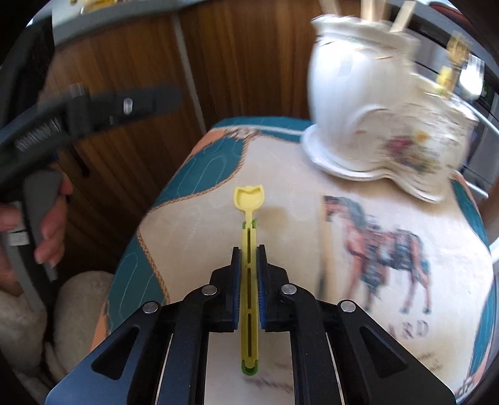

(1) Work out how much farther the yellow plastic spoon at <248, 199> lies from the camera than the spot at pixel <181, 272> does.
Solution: 2.7 centimetres
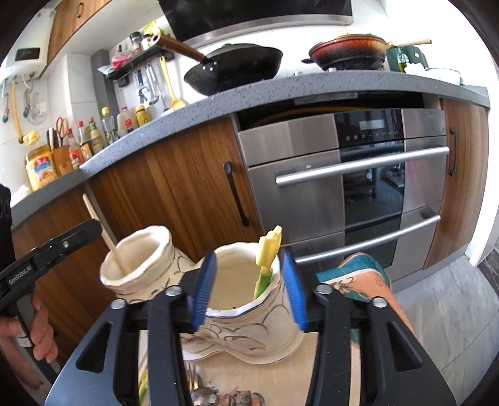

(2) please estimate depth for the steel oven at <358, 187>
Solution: 39.7 centimetres
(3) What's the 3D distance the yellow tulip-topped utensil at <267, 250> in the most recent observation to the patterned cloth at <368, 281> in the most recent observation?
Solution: 18.4 centimetres
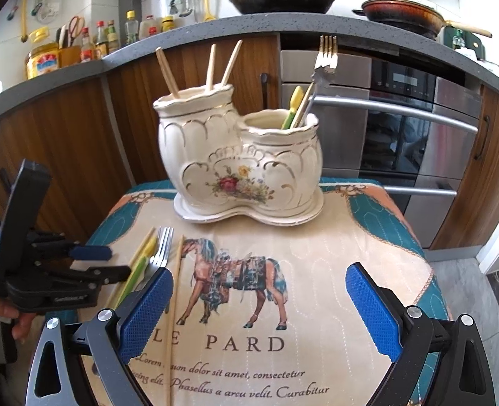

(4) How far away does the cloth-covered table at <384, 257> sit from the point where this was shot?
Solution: 19.3 centimetres
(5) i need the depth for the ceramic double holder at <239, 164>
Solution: 20.5 centimetres
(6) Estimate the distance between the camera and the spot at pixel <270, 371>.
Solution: 12.5 centimetres
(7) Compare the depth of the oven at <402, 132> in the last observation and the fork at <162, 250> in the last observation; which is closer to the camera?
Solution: the fork
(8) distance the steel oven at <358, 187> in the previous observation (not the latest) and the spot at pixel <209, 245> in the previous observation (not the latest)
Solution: 39.3 centimetres
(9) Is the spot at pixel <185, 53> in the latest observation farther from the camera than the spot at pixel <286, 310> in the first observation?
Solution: yes
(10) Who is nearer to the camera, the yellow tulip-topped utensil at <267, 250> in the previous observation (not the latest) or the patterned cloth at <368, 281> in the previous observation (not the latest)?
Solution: the yellow tulip-topped utensil
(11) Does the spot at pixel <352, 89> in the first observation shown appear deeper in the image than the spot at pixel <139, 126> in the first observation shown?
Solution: no
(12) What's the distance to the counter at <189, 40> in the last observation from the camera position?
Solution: 35.8 centimetres
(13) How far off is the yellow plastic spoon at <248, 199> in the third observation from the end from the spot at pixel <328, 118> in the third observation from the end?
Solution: 9.7 centimetres
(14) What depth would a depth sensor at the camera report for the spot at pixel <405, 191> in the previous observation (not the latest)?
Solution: 38.7 centimetres
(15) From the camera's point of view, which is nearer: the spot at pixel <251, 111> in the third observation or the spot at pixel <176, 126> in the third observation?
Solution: the spot at pixel <176, 126> in the third observation
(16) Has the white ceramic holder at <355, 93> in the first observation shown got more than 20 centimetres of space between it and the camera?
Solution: no
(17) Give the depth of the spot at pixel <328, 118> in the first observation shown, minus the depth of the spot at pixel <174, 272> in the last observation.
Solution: -7.3 centimetres
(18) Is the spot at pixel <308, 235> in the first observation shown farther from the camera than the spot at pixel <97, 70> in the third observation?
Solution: no
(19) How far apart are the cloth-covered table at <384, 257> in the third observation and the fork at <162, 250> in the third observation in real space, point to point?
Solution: 24.2 centimetres
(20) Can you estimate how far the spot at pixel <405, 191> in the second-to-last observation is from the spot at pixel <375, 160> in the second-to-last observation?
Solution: 17.8 centimetres
